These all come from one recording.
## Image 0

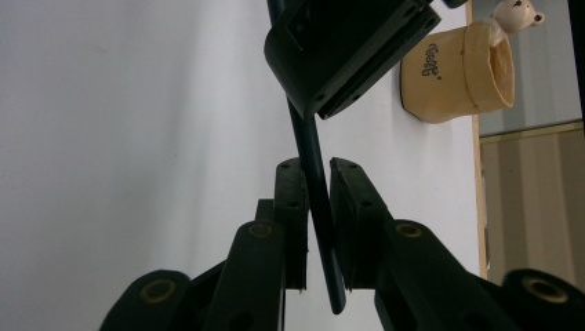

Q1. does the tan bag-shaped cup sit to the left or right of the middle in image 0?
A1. Right.

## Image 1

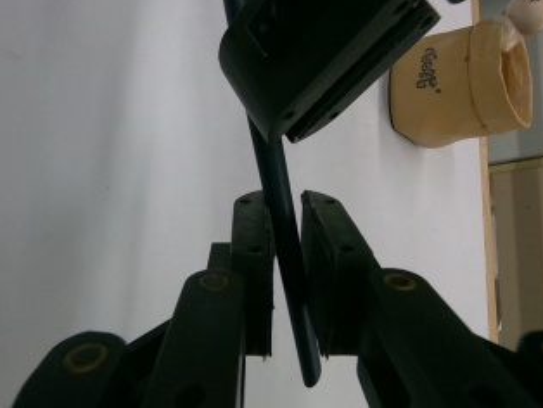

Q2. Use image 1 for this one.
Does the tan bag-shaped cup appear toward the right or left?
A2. Right.

